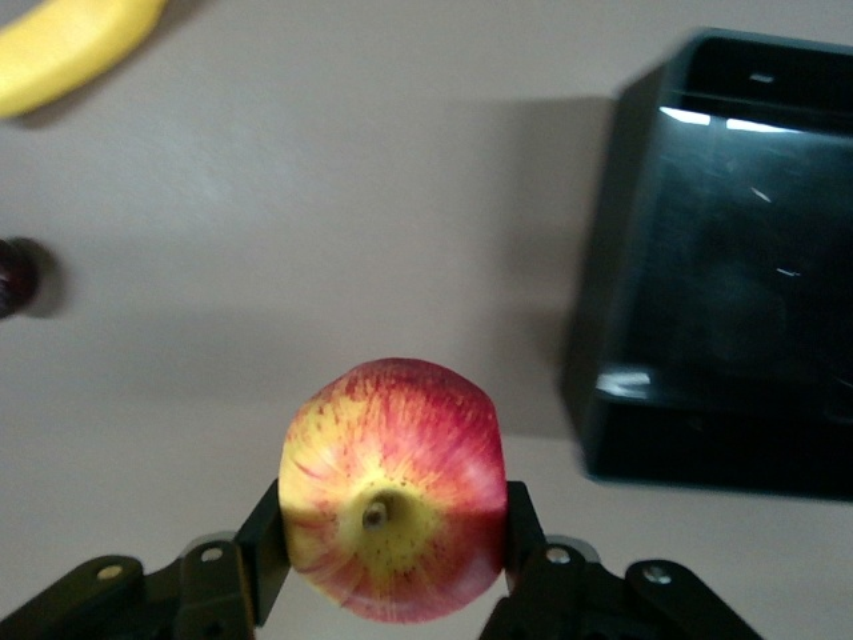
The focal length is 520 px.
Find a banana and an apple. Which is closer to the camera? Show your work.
Banana: pixel (63, 43), depth ≈ 32.4 cm
Apple: pixel (392, 479), depth ≈ 13.3 cm
Compare the depths: 13.3 < 32.4
Closer: apple
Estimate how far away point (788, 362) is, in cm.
40.1
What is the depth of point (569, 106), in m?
0.361
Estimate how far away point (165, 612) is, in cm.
10.1
